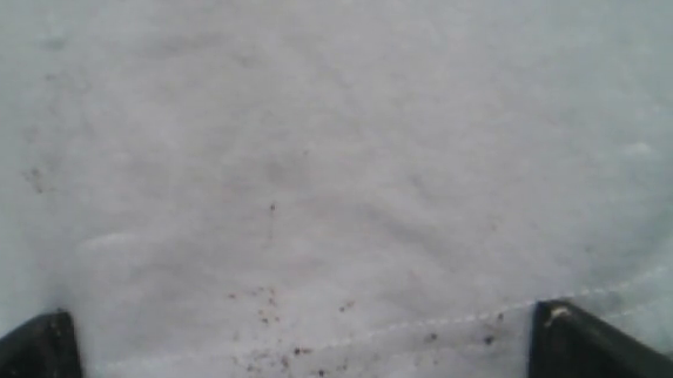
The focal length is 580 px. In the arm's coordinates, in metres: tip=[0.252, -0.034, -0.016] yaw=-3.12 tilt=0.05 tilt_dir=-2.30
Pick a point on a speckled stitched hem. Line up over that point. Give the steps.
Speckled stitched hem: at (309, 364)
Spot straight below the gripper: (302, 342)
Gap right in the picture ≈ 0.001 m
Gap up in the picture ≈ -0.006 m
Picture right, in the arm's axes = (cos(yaw), sin(yaw)) = (cos(-3.12), sin(-3.12)) = (-1.000, -0.022)
Picture up, in the arm's axes = (-sin(yaw), cos(yaw)) = (0.022, -1.000)
Move = gap right · picture right + gap up · picture up = 0.001 · (-1.000, -0.022) + (-0.006) · (0.022, -1.000) = (-0.001, 0.006) m
Goal = tip + move = (0.252, -0.034) + (-0.001, 0.006) = (0.251, -0.028) m
Distance to move = √((-0.001)² + 0.006²) = 0.006 m
Already lined up (within 0.02 m)? 0.006 < 0.02, so yes
